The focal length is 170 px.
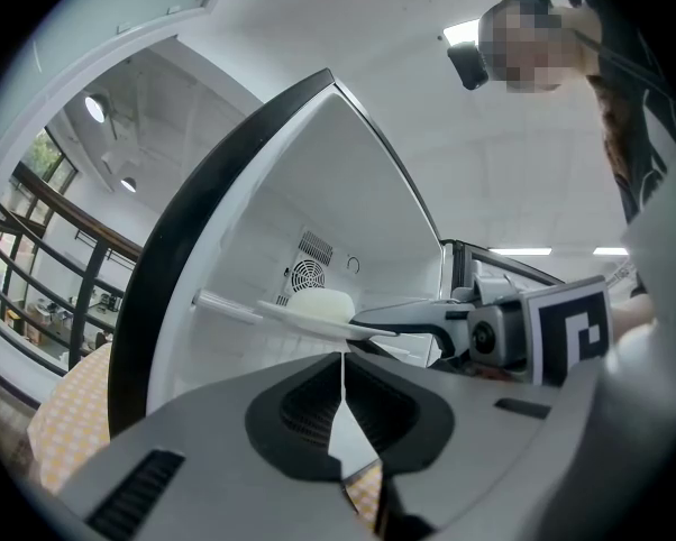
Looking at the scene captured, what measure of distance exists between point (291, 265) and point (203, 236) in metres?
0.258

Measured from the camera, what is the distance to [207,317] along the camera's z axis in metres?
0.223

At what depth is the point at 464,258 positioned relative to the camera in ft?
1.034

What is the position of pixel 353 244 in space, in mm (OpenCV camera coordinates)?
(38, -66, 422)

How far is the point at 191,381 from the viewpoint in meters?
0.190

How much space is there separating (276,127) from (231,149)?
39mm

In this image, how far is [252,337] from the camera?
0.271 meters

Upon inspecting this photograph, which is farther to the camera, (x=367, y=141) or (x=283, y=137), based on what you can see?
(x=367, y=141)

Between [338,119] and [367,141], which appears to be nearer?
[338,119]

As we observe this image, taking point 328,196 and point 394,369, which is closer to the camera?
point 394,369

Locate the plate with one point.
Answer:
(316, 324)

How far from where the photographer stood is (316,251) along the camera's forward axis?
14.46 inches

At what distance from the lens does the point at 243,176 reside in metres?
0.080

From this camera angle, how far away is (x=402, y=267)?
15.87 inches

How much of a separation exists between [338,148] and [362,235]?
0.670ft

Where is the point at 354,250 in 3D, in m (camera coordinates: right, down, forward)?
(0.043, -0.052, 0.443)

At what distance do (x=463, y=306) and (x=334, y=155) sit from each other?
9.42 inches

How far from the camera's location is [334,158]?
0.718 ft
